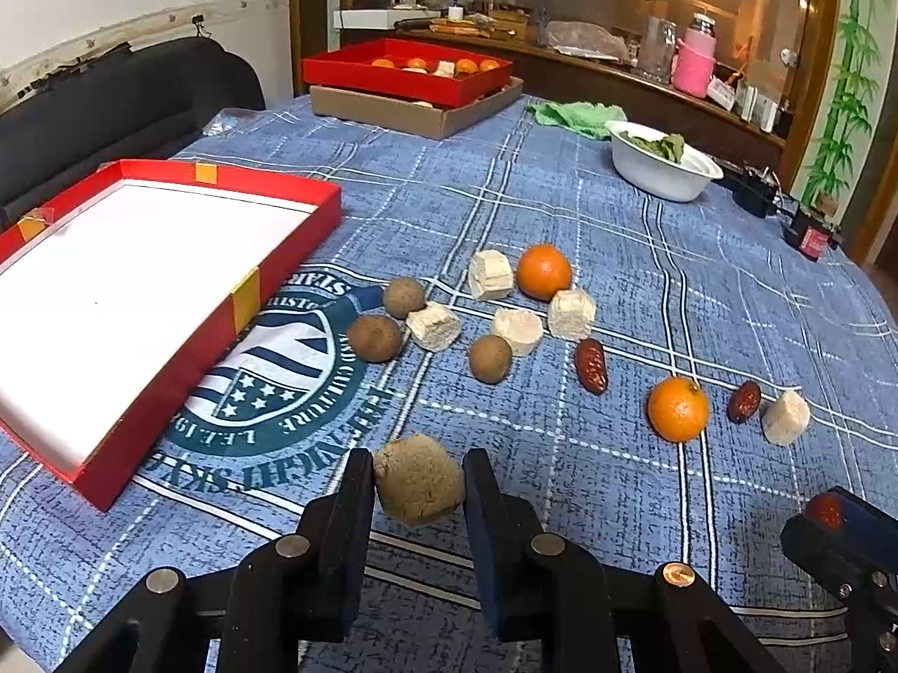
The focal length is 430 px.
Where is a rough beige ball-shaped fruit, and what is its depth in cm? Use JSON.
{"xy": [419, 484], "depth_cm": 11.3}
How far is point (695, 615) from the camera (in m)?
0.053
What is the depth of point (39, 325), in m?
0.206
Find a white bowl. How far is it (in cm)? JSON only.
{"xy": [681, 183], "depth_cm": 37.0}
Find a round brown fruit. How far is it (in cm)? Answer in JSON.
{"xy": [490, 353], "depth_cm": 20.1}
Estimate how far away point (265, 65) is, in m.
1.313
